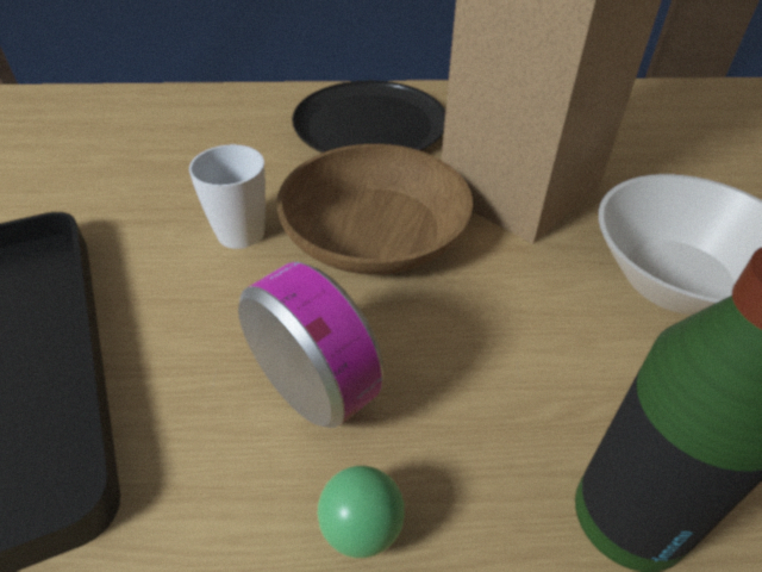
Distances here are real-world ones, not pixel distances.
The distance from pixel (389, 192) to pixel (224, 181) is 12.8cm.
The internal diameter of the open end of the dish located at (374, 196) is 13.1cm.
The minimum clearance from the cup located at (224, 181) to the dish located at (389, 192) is 0.8cm.
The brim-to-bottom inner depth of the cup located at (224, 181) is 5.6cm.
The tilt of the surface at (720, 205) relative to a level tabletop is 56 degrees.
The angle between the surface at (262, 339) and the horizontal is 90 degrees.
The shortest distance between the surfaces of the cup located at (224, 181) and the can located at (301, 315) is 8.7cm.
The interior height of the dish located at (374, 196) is 2.7cm.
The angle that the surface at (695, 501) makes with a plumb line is 0 degrees.
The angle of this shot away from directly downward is 45 degrees.
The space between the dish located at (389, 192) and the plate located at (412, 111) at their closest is 1.7cm.
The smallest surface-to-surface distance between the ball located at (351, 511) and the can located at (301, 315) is 2.3cm.
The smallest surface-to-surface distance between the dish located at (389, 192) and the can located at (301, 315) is 4.5cm.
